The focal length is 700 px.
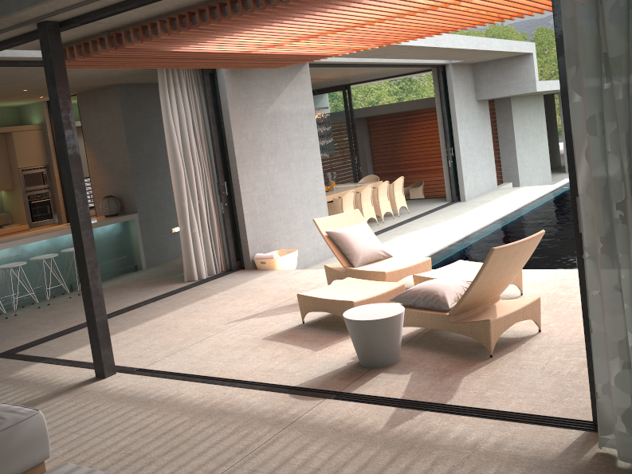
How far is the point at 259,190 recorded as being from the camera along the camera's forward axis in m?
10.2

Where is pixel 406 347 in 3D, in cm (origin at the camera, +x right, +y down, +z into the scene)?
(72, 89, 574)

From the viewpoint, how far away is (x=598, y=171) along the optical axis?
10.8 feet

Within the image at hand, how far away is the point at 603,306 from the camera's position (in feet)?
11.2

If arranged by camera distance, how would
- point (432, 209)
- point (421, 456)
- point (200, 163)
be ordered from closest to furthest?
point (421, 456) → point (200, 163) → point (432, 209)

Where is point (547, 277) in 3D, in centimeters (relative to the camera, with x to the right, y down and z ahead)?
(240, 42, 741)

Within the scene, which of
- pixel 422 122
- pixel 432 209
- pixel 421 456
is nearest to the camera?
pixel 421 456

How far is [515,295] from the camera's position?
270 inches

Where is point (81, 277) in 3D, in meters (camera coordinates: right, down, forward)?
(-1.94, 0.34, 5.78)

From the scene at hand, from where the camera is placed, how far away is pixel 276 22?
233 inches

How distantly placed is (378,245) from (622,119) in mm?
4937

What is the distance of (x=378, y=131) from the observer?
74.5 ft

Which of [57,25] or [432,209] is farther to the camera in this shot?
[432,209]

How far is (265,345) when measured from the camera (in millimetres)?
6298

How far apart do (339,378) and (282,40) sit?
11.9ft

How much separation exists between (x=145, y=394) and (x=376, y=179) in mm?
12492

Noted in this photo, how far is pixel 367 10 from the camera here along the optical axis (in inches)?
240

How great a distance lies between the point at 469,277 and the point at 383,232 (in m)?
7.14

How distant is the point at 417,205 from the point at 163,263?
750 cm

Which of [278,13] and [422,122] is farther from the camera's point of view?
[422,122]

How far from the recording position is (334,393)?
490 cm

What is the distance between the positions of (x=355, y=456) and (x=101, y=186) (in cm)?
862

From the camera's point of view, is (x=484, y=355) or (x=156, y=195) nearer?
(x=484, y=355)
